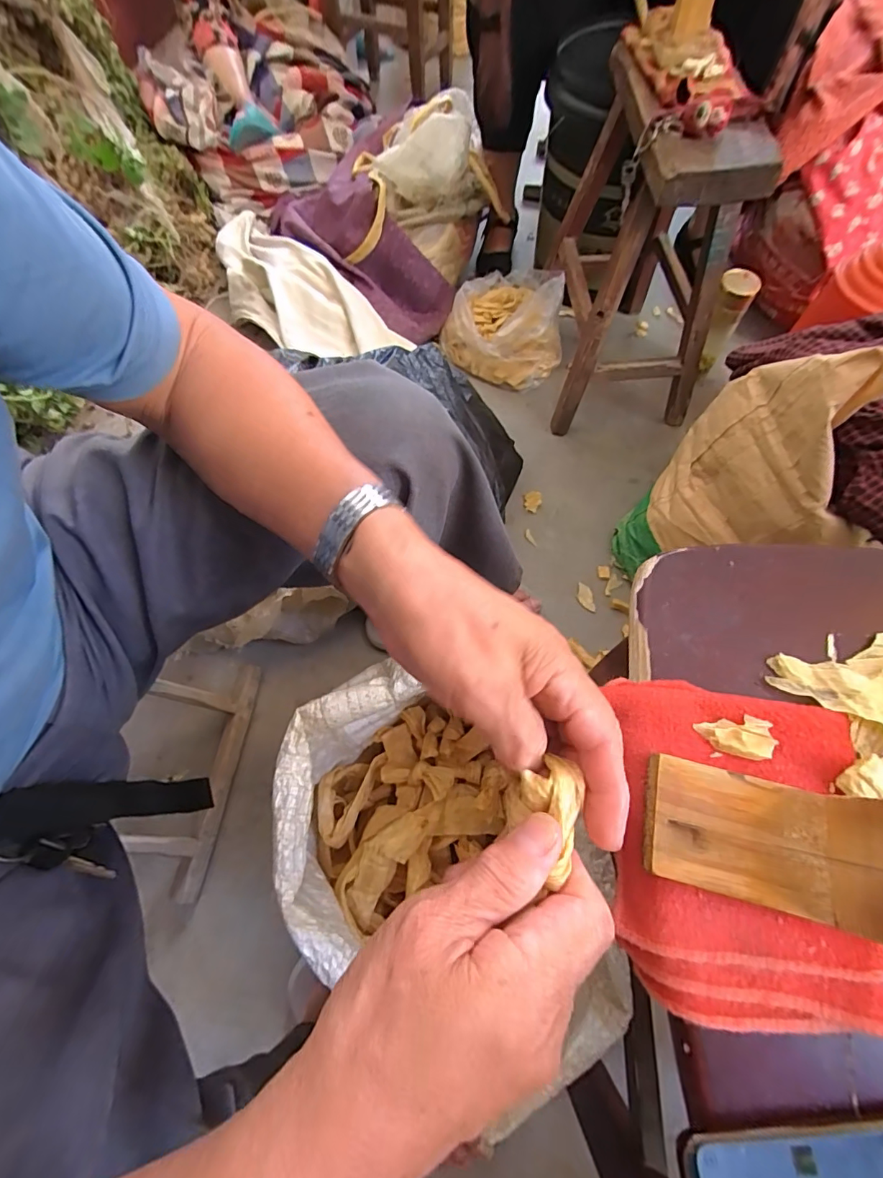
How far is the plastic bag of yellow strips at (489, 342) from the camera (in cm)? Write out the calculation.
Endpoints: (439, 336), (560, 336)
Real size: about 25.0 cm
Size in pixels = 560 - 439 = 121 px
Focal length: about 470 px
Depth = focal length * real size / size in pixels = 470 * 25.0 / 121 = 97.1 cm
